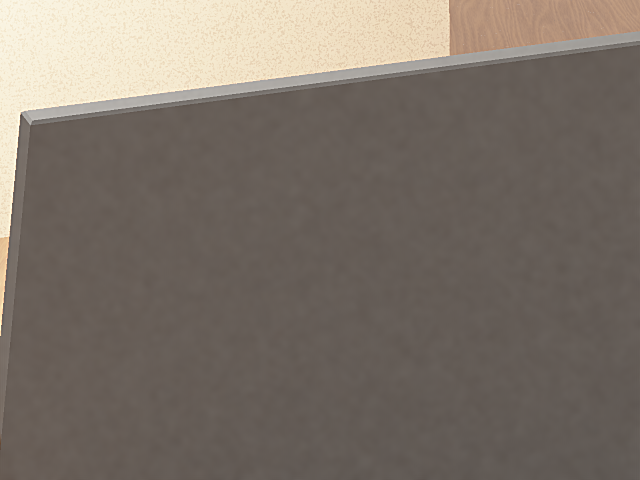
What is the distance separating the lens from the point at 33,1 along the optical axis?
1456 millimetres

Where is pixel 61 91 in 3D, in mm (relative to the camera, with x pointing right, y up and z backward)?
(-141, 81, -1474)

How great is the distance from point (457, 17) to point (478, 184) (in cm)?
119.0

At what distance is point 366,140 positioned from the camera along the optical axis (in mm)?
880

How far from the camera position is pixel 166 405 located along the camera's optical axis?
2.960 feet

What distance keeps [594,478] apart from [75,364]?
0.24 metres

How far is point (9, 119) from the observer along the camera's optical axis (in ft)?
4.81

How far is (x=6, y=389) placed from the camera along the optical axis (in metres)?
0.87

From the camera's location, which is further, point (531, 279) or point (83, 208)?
point (531, 279)

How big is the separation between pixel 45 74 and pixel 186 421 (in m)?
0.59

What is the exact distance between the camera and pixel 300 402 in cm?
93.1

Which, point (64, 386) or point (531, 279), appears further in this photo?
point (531, 279)

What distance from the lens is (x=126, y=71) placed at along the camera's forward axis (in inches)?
58.61

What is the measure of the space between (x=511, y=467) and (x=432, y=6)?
0.60 meters

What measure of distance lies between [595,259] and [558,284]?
0.02 metres

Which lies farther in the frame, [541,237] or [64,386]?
[541,237]

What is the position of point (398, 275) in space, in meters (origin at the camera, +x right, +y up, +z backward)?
(0.027, -0.012, -0.920)

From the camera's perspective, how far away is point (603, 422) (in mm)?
1011

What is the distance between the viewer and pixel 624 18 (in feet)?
6.80

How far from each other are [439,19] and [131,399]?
71.0 cm

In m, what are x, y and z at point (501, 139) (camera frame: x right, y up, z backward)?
(0.061, 0.034, -0.908)
